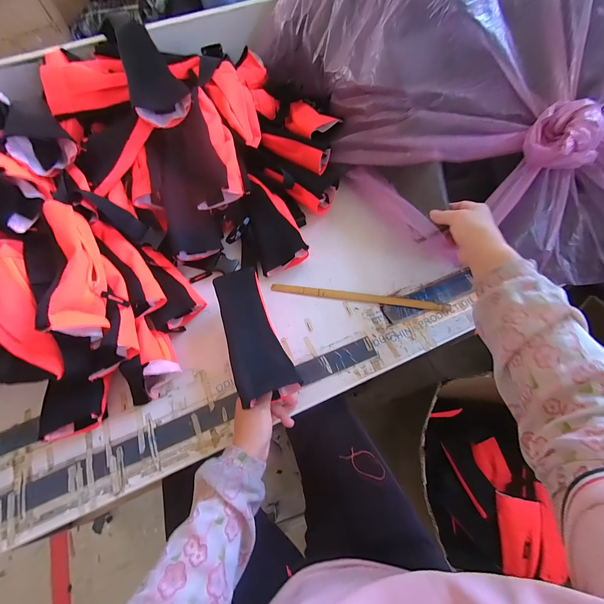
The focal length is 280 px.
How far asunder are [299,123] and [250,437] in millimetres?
655

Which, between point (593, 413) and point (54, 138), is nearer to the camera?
point (593, 413)

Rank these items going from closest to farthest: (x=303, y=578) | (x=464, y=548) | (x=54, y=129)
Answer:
(x=303, y=578) → (x=54, y=129) → (x=464, y=548)

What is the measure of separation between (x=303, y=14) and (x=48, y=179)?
626 mm

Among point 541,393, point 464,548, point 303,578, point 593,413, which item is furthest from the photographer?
point 464,548

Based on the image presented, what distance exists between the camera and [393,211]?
20.74 inches

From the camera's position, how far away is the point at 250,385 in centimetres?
40.7

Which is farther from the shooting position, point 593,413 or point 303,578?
point 303,578

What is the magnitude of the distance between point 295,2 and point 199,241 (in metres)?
0.576

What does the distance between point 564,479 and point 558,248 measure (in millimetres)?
406

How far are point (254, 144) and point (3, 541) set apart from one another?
77.7cm

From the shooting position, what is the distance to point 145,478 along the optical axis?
0.433 meters

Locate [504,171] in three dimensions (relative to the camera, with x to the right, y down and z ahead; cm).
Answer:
(36.4, -23.5, 50.4)

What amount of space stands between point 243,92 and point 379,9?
0.298 m

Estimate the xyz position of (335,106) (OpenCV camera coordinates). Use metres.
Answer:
(0.077, -0.450, 0.644)

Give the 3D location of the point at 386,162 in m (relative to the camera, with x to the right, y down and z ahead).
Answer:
(0.166, -0.273, 0.550)

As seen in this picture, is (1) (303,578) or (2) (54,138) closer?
(1) (303,578)

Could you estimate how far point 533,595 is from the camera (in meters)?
0.190

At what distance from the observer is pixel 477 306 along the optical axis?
37.0 centimetres

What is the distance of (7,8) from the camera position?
4.760 feet

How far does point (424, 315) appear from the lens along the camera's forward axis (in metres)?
0.524

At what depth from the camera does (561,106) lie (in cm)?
41.9

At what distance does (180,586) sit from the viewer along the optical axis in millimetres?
277
